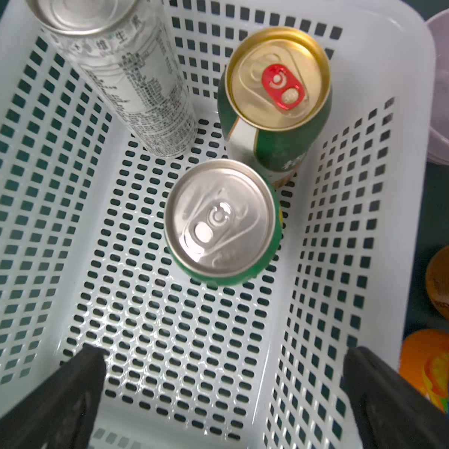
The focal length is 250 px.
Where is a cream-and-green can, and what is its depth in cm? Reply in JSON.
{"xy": [275, 86], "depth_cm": 13.4}
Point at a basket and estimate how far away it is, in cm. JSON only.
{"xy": [33, 270], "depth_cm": 20.3}
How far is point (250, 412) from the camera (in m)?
0.217
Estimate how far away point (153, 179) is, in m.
0.256
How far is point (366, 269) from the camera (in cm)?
14.3
